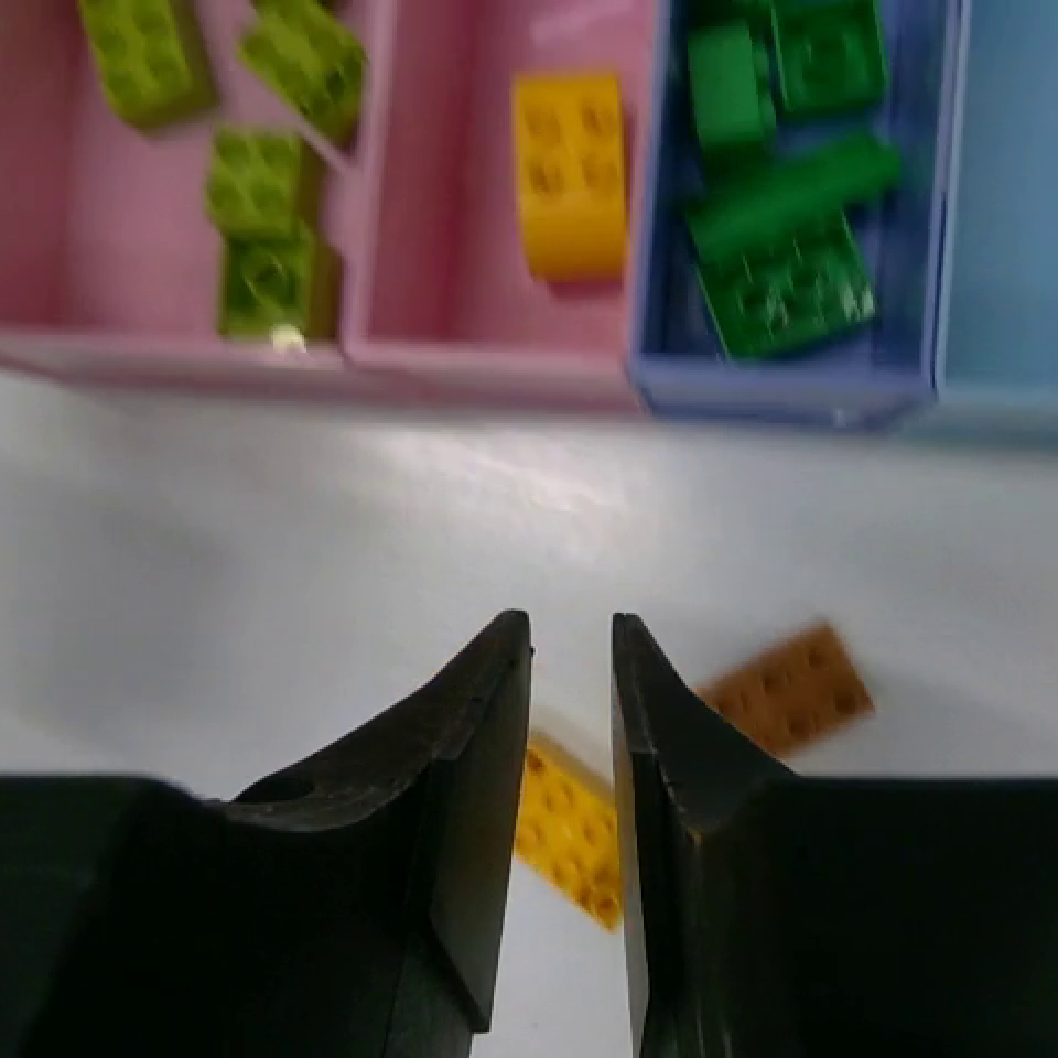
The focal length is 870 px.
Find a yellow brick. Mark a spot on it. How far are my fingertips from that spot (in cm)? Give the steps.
Where the fingertips would meet: pixel (567, 634), depth ≈ 14.9 cm
Yellow brick: pixel (569, 122), depth ≈ 25.4 cm
Forward = object depth - fingertip depth = 25.4 - 14.9 = 10.5 cm
Right of the fingertips ≈ -0.4 cm
Down from the fingertips ≈ -13.7 cm
Straight-line distance = √(forward² + right² + down²) = √(10.5² + (-0.4)² + (-13.7)²) = 17.3 cm
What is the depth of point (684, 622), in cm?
28.6
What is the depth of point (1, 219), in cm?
28.6
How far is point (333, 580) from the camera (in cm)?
30.2
